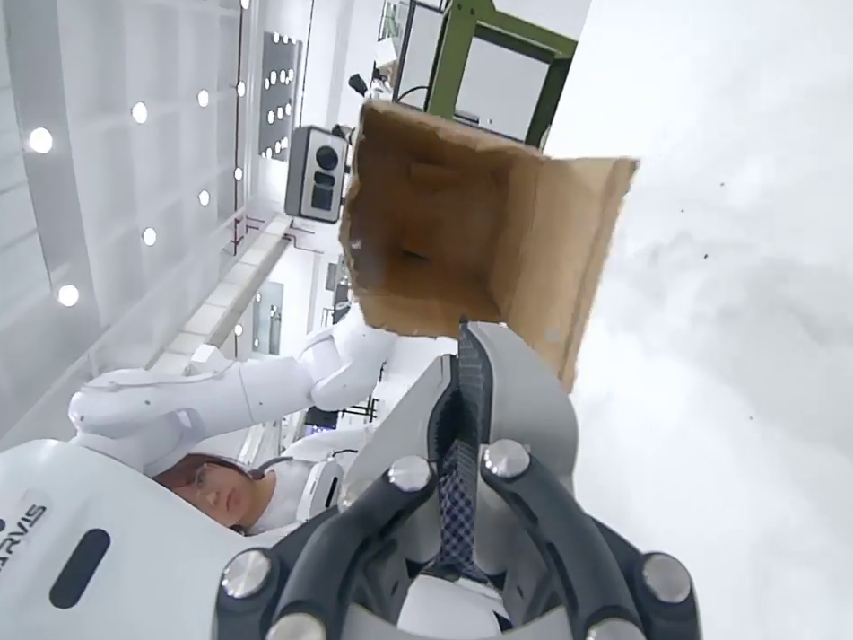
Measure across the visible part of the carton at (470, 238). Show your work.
Actual span ≈ 9.5 cm
Edges: (441, 336), (501, 136)
Apparent span = √((501 − 441)² + (336 − 136)²) = 209 px
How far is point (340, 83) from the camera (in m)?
5.762
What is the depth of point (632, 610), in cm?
6.0
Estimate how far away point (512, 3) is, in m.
3.113
